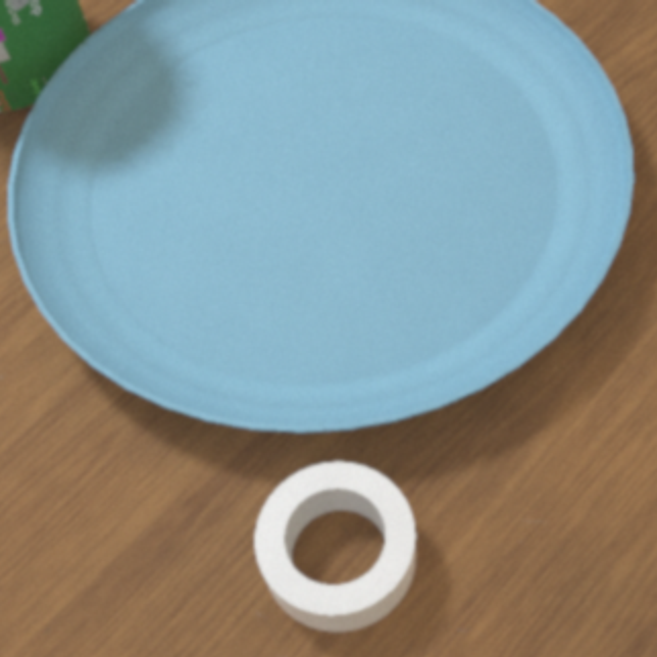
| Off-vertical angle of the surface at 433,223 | 90 degrees |
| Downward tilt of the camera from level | 58 degrees |
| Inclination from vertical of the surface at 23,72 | 0 degrees |
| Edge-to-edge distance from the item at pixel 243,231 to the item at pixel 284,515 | 0.4 inches |
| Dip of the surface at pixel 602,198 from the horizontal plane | 32 degrees |
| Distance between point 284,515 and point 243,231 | 4.9 inches |
